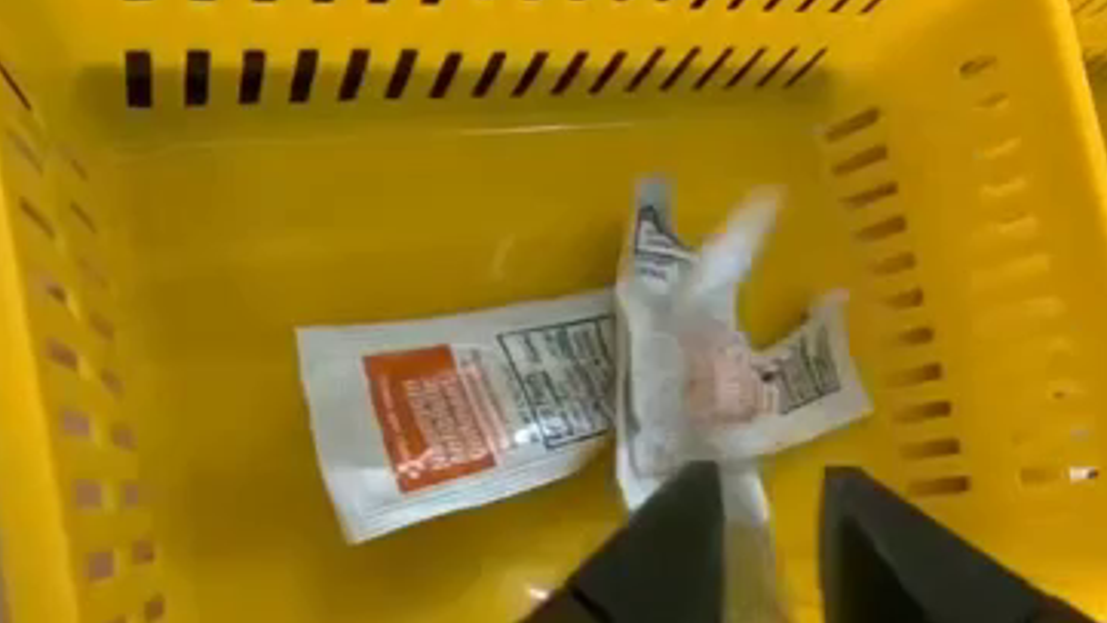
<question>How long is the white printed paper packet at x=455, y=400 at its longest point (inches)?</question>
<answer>~1.8 inches</answer>
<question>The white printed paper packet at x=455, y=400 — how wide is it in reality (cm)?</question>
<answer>~2.9 centimetres</answer>
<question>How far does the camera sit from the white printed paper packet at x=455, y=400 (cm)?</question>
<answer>~15.1 centimetres</answer>
